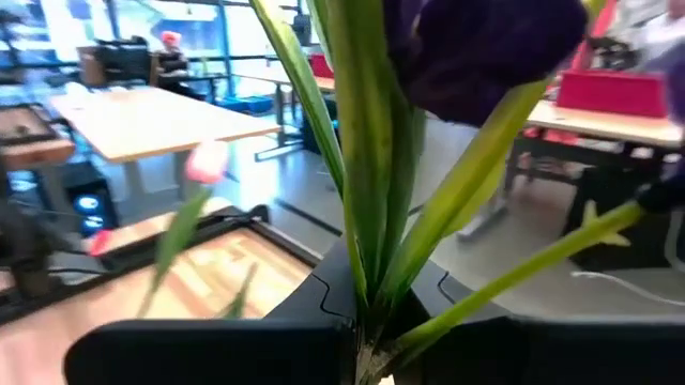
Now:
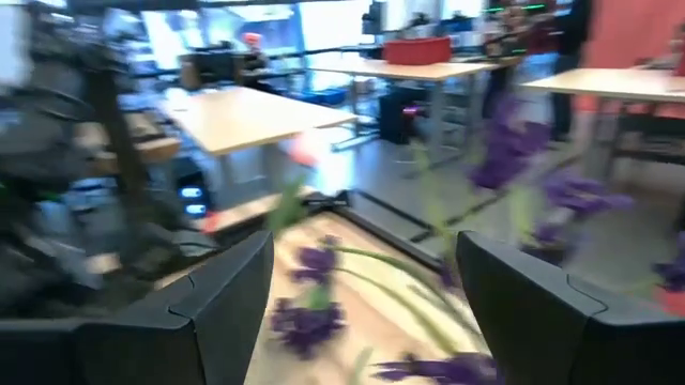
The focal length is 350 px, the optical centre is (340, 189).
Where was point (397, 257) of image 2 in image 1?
hidden
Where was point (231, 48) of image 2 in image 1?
[145, 45]
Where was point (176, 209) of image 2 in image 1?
[54, 227]
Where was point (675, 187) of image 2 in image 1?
[558, 201]
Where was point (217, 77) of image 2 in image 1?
[127, 75]
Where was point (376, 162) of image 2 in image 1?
[300, 172]
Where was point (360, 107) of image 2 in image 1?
[284, 117]
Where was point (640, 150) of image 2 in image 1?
[532, 168]
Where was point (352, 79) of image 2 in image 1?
[277, 88]
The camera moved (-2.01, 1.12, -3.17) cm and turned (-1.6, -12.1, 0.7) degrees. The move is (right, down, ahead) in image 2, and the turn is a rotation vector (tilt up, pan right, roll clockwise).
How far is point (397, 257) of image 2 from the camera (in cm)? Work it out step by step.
Same point in image 1: hidden, so can't triangulate
Estimated depth ~ 66.1 cm
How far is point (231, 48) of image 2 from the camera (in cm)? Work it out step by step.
Same point in image 1: (145, 45)
Lens distortion: small
Without the rotation = (145, 45) rotated by (1.6, 12.1, -0.7) degrees = (230, 48)
Disparity in x = 230 - 231 = -1 px, too small to triangulate
Estimated depth ~ 369.9 cm
